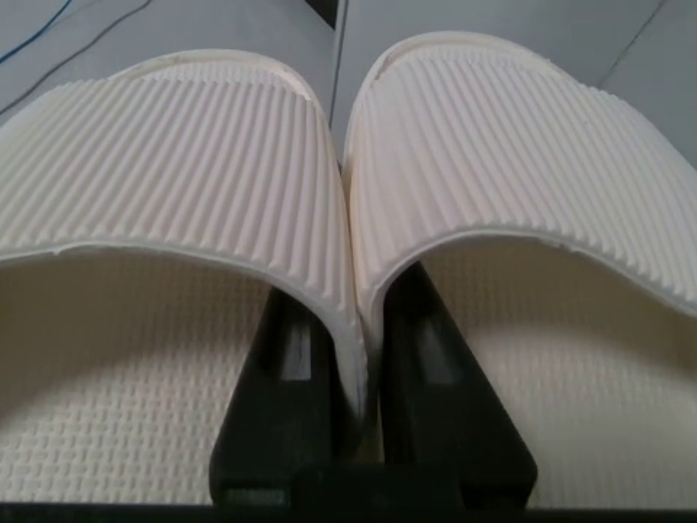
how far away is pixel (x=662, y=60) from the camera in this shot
45.2 cm
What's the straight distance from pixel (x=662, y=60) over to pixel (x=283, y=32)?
64.1 cm
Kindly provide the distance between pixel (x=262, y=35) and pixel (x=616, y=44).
67.8 cm
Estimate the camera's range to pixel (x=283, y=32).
88.1 cm
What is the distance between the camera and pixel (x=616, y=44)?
47.2 cm
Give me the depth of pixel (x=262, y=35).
93.6 cm
